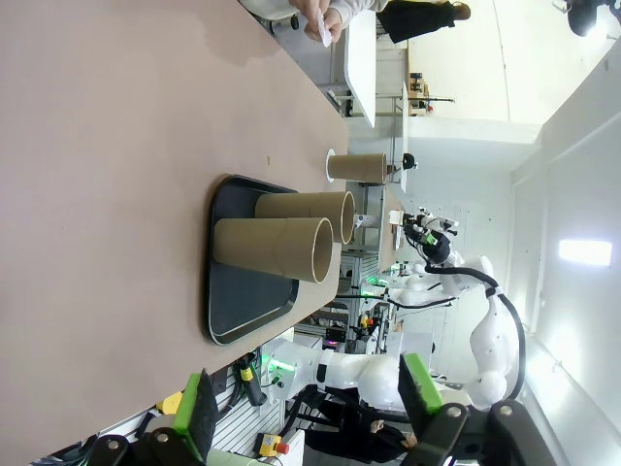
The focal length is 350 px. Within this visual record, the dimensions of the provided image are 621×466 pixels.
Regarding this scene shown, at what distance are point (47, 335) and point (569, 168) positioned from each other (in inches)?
155.91

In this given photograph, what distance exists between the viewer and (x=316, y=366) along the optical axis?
100.6cm

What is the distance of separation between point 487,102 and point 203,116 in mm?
3967

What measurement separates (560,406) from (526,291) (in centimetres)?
157.6

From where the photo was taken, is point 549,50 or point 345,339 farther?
point 549,50

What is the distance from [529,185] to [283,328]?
13.768 feet

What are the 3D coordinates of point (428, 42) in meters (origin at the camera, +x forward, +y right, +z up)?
(3.648, 1.416, 2.380)

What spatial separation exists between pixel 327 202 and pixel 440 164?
4.067 m

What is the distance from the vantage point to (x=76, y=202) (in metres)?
0.275

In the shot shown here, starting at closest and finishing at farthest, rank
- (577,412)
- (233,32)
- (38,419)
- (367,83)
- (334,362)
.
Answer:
(38,419), (233,32), (334,362), (367,83), (577,412)

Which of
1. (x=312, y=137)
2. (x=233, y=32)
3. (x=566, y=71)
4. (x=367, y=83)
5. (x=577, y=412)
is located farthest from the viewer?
(x=566, y=71)

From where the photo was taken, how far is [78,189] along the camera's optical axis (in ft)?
0.901

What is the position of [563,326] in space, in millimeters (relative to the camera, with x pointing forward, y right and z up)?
(2698, 2416, -843)

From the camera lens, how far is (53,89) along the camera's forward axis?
0.228 metres

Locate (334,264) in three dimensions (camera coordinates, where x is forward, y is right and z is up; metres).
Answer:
(1.123, 0.073, -0.082)

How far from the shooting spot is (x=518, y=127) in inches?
132.74

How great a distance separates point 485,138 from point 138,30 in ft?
12.947

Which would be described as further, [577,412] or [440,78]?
[440,78]

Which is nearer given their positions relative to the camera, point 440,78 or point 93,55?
point 93,55

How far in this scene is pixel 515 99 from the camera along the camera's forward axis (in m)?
3.351

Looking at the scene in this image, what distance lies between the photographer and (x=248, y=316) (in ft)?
2.009

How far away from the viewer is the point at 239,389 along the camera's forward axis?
34.18 inches

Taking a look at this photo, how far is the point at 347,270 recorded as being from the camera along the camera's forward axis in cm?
261.9
